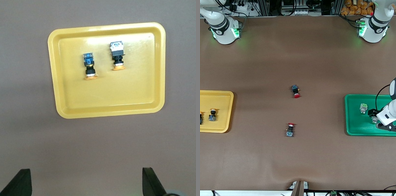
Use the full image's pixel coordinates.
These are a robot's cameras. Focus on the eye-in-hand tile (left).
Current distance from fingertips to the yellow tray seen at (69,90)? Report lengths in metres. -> 0.448
